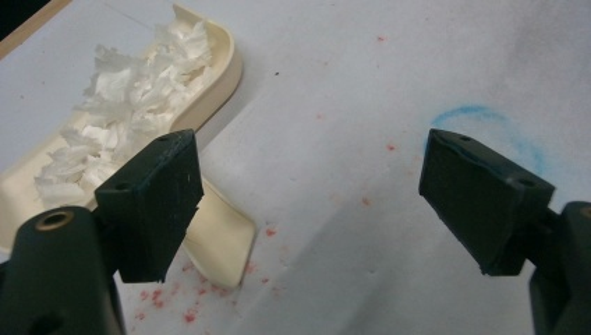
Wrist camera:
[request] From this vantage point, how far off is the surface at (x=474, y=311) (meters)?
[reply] 0.107m
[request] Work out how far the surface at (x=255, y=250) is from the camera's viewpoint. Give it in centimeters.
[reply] 13.8cm
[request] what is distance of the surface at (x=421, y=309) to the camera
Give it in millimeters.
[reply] 112mm
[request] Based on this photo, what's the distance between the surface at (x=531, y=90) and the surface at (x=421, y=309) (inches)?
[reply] 4.3in
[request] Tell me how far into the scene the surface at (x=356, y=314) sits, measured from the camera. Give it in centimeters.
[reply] 11.6cm
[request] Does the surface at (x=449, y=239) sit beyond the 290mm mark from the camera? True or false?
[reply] false
